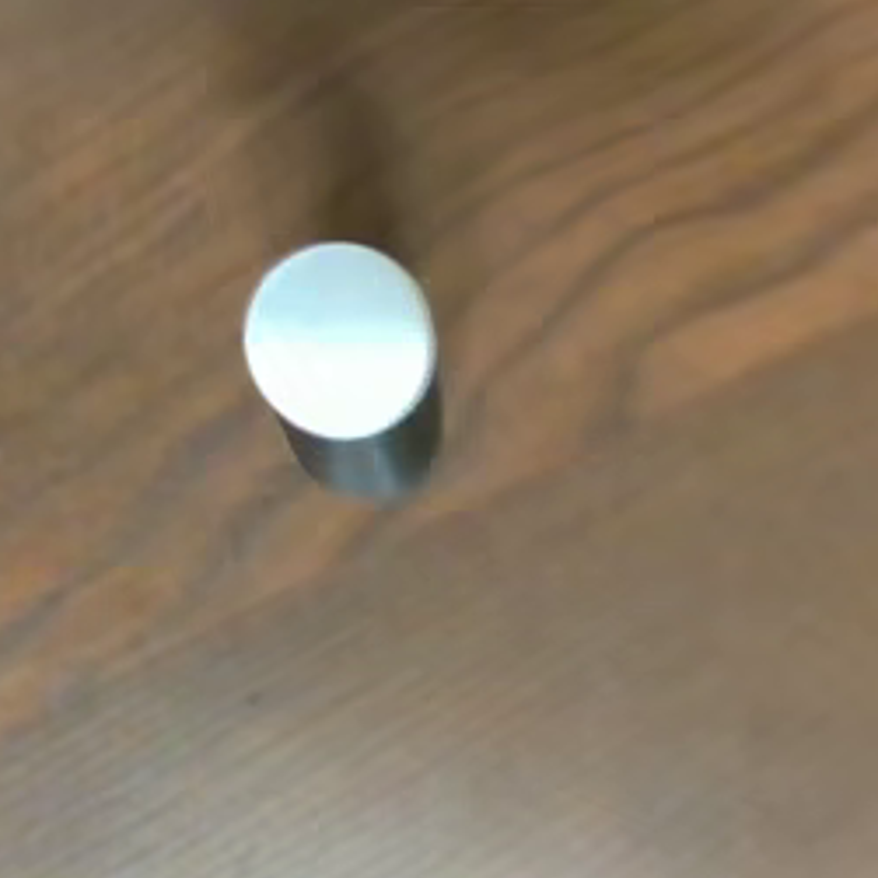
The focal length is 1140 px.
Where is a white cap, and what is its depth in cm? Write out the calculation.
Pixel: (341, 337)
Opposite edges: (271, 271), (412, 412)
Apparent size = √((412 - 271)² + (412 - 271)²) = 199 px
Actual size ≈ 3.1 cm
Distance from the camera = focal length · actual size / apparent size = 1140 · 3.1 / 199 = 17.8 cm
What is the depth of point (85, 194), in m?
0.294
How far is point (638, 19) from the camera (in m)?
0.302
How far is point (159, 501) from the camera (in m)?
0.282
